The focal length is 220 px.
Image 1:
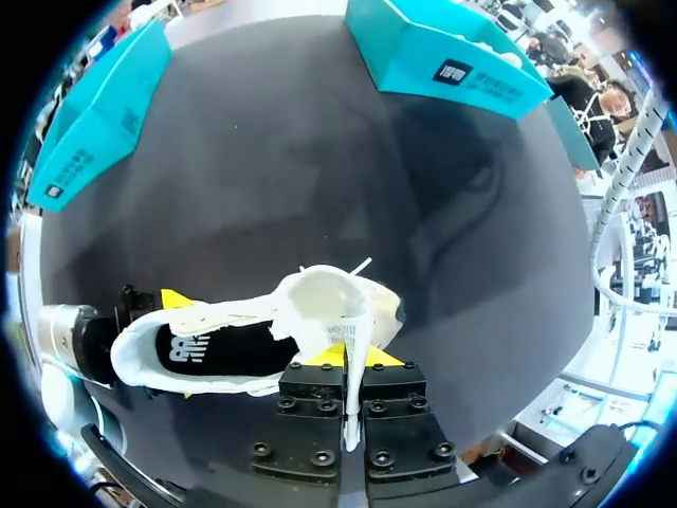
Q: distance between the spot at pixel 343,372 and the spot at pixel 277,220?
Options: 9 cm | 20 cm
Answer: 20 cm
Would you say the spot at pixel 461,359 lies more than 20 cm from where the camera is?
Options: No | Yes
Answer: Yes
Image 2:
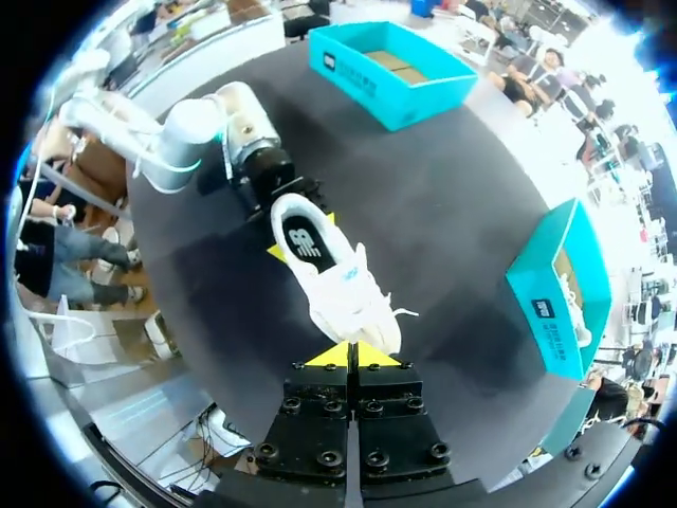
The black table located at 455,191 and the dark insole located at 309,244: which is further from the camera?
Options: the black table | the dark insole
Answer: the black table
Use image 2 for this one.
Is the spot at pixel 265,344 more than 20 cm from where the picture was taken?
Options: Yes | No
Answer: Yes
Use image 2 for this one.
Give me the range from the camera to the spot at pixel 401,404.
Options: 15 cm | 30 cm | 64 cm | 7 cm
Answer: 7 cm
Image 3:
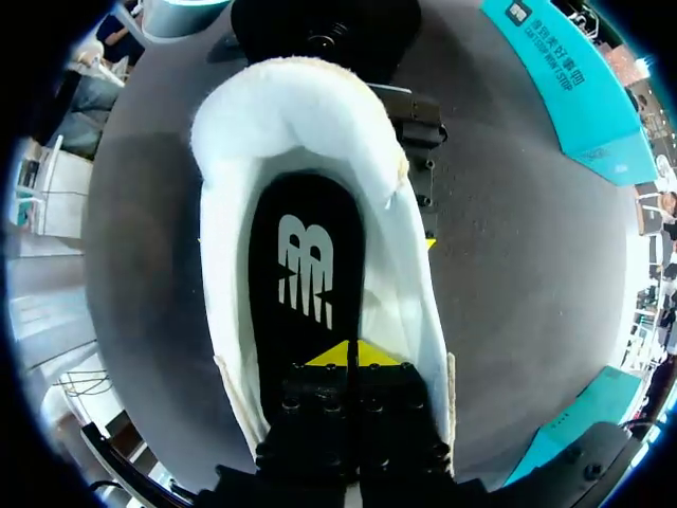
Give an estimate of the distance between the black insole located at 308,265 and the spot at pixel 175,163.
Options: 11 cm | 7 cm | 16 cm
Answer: 16 cm
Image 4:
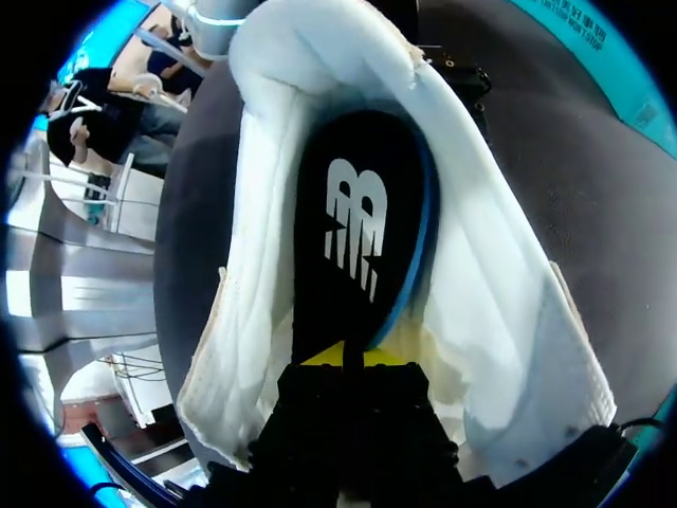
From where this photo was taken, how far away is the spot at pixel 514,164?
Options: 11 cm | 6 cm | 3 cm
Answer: 11 cm
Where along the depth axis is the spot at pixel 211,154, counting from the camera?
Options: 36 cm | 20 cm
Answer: 20 cm
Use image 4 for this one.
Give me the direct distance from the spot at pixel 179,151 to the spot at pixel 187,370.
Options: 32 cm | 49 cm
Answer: 32 cm
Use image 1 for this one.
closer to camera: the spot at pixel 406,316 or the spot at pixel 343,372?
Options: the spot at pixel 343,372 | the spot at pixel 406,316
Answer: the spot at pixel 343,372
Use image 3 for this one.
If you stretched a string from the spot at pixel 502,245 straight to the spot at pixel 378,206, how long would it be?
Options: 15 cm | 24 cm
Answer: 15 cm
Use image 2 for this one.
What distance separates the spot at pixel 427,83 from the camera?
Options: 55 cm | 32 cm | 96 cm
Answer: 32 cm
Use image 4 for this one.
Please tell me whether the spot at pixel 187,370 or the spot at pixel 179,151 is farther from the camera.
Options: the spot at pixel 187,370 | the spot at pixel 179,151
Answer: the spot at pixel 179,151
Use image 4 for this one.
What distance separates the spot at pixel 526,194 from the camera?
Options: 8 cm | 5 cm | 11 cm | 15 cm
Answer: 11 cm
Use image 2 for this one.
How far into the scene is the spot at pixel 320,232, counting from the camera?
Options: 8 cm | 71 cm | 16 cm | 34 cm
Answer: 34 cm
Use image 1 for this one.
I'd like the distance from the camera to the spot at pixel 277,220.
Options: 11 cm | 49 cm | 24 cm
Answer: 24 cm
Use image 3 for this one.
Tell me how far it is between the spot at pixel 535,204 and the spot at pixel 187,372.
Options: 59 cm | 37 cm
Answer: 37 cm
